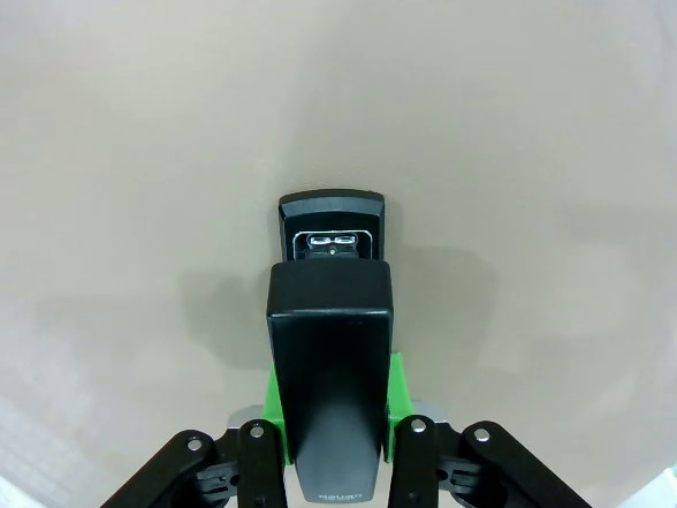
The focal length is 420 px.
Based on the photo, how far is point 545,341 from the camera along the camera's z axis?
0.153 meters

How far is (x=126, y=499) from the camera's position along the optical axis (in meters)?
0.071

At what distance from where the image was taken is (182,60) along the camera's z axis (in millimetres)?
110

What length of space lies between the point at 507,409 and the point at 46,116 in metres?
0.220

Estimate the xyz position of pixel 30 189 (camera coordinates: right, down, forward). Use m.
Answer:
(-0.116, -0.025, 0.126)

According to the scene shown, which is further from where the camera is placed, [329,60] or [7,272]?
[7,272]

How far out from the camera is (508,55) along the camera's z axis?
109mm

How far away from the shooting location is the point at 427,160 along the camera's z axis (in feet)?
0.406

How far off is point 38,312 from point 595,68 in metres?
0.236

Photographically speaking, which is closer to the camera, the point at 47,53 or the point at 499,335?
the point at 47,53

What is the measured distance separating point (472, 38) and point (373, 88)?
34 millimetres

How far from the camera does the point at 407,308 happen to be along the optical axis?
146 millimetres

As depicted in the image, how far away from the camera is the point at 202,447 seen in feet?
0.303

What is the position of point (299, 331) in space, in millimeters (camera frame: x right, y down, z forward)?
(-9, 18, 94)

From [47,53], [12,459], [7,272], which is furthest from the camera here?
[12,459]

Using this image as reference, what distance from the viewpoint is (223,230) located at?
0.439 ft

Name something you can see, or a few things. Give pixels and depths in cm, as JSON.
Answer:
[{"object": "black stapler", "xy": [328, 358], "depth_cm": 9.7}]

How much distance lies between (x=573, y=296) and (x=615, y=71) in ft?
0.279
